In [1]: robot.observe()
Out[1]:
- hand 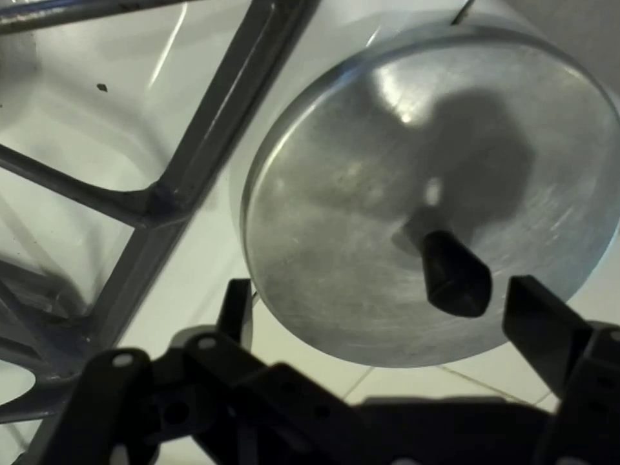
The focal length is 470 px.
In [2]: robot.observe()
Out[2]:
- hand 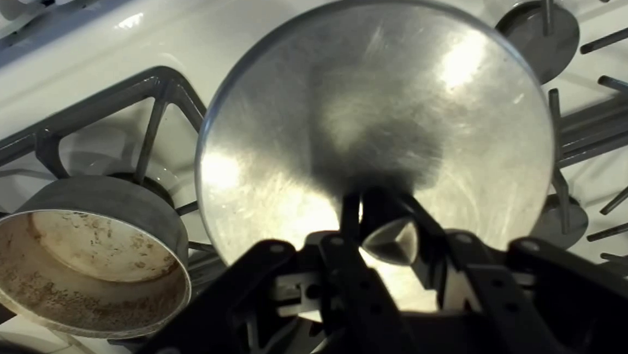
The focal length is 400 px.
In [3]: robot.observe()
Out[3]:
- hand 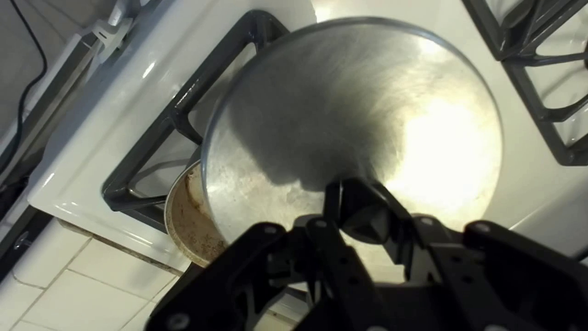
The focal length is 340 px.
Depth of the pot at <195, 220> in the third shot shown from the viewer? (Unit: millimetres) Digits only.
350
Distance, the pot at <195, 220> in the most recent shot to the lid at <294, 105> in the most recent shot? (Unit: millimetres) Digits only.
237
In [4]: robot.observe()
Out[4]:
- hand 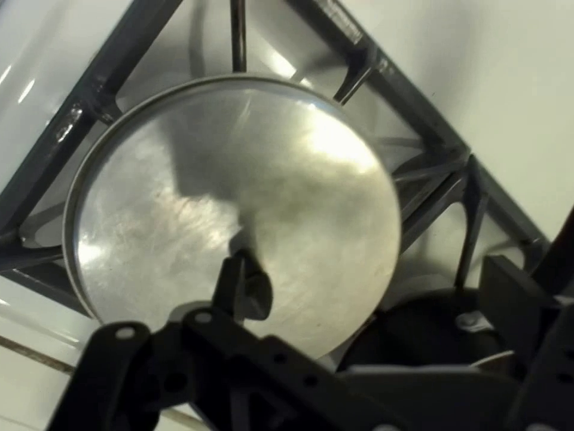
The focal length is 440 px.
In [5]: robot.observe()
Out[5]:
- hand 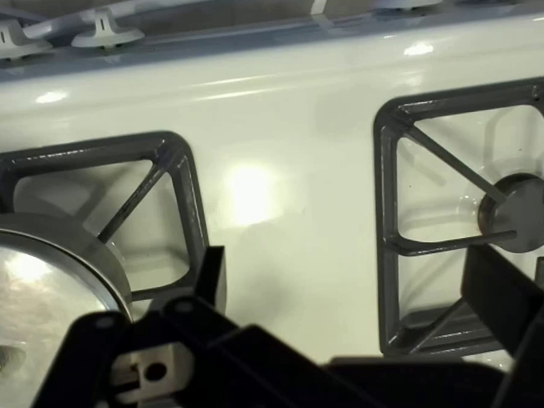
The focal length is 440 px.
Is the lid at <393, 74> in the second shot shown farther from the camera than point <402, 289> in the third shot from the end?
Yep
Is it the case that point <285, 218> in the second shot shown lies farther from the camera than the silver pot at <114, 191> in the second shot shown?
Nope
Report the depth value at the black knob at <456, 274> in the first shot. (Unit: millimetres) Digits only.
165
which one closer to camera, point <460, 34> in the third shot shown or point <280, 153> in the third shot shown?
point <280, 153> in the third shot shown
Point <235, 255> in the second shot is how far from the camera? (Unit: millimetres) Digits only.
178
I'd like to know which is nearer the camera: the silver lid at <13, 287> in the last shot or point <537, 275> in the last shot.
silver lid at <13, 287> in the last shot
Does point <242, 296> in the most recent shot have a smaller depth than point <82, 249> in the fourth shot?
Nope
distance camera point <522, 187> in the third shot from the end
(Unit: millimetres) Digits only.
490
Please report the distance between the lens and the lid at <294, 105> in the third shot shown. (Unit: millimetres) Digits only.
154
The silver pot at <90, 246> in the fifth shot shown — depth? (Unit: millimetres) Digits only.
285
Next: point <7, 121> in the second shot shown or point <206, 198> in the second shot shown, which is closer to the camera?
point <206, 198> in the second shot shown
